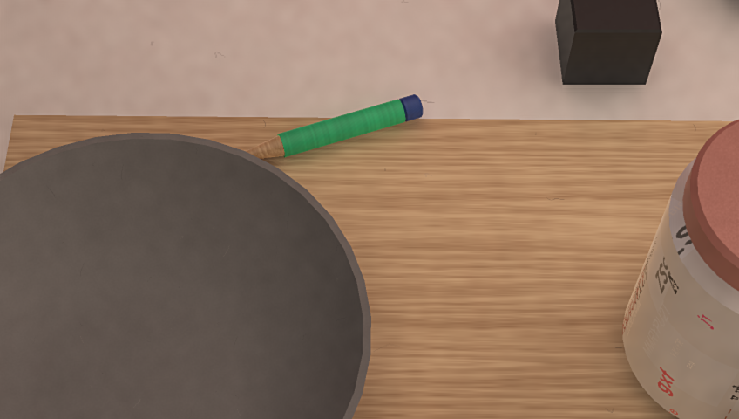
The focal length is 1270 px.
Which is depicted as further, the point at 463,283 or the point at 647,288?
the point at 463,283

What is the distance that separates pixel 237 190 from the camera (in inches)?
20.22

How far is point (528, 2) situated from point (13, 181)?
0.846 feet

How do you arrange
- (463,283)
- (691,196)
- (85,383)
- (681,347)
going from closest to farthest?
(691,196) → (681,347) → (85,383) → (463,283)

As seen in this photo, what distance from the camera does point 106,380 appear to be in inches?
19.43

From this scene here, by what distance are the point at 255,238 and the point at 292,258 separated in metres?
0.019

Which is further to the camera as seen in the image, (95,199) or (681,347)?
(95,199)

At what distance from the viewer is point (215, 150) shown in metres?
0.510

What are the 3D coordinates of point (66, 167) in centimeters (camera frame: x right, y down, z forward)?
(-12.2, -1.7, 51.1)

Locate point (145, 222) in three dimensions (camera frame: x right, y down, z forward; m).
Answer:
(-0.092, 0.005, 0.522)

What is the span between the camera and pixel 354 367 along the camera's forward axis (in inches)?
18.22

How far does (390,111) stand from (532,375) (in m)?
0.135

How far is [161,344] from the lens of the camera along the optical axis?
1.648 ft

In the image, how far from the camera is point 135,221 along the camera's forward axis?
1.711 ft

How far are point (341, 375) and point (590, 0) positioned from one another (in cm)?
20.8

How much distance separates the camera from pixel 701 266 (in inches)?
16.53

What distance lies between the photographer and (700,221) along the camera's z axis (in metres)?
0.412
